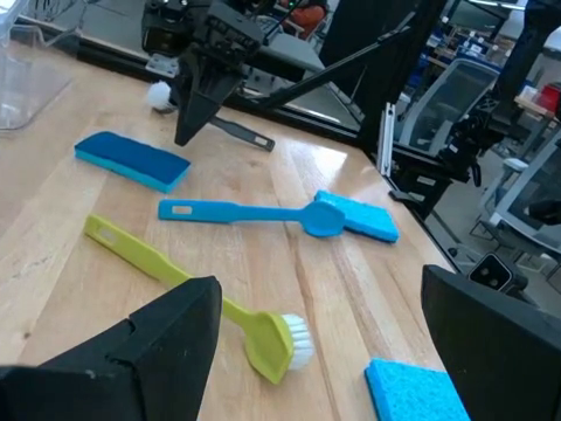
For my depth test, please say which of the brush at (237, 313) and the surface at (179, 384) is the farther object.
brush at (237, 313)
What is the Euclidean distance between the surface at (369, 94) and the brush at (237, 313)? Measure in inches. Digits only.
24.9
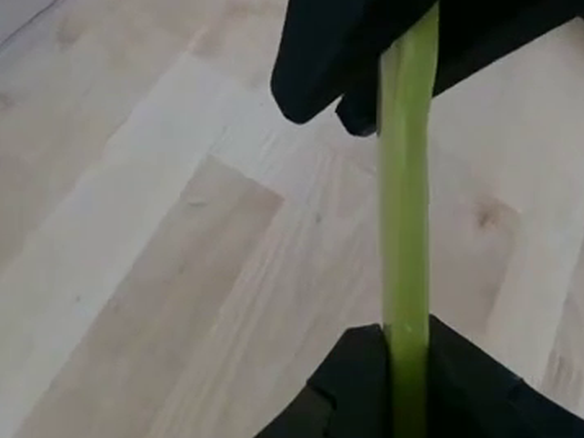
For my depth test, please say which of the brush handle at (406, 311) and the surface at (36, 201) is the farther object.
surface at (36, 201)
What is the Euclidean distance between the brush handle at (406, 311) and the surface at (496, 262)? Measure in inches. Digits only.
10.2
